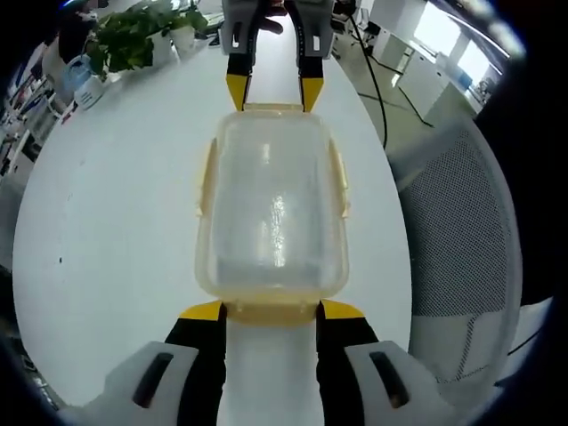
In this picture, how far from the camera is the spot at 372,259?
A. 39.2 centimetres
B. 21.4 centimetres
B
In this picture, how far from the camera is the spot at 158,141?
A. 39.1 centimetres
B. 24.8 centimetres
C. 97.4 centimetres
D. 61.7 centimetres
B
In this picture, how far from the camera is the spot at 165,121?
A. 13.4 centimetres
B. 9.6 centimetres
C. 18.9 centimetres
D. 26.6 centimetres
D
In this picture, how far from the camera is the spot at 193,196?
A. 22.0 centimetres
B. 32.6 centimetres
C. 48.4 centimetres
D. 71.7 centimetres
A
